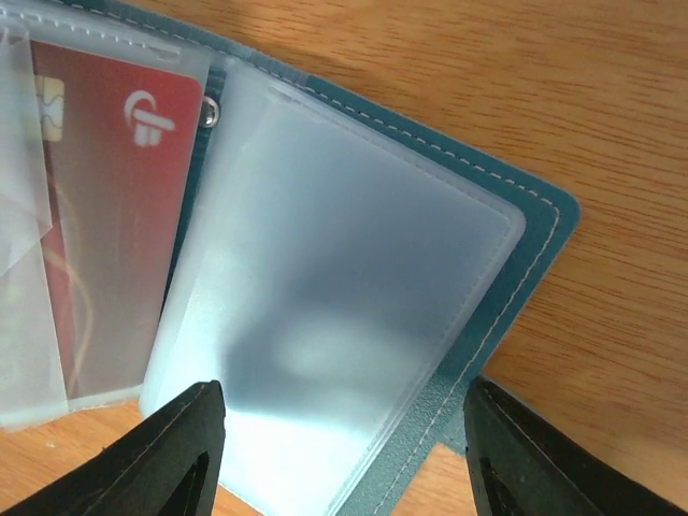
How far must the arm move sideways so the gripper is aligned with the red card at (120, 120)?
Left by 4.3 cm.
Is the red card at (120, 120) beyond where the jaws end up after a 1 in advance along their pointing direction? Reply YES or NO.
NO.
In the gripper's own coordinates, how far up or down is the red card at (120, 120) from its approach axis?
Up by 6.0 cm.
